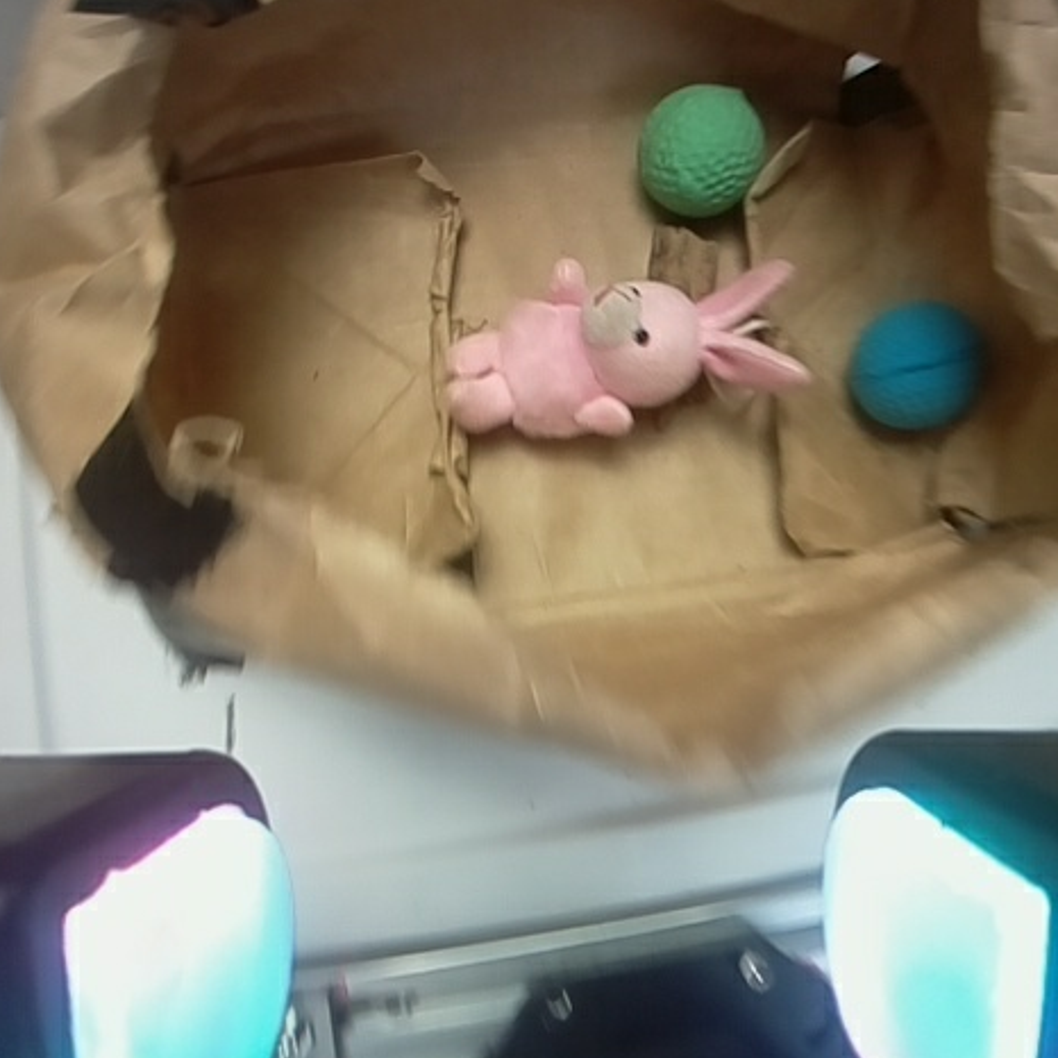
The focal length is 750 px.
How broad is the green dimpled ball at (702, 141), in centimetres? 3.9 centimetres
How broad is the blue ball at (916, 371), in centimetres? 3.7 centimetres
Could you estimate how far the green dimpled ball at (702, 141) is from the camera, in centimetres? 22.4 centimetres
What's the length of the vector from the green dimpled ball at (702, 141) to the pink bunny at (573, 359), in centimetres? 7.9 centimetres
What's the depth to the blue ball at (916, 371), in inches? 8.8 inches
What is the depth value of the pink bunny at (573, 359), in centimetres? 21.9 centimetres
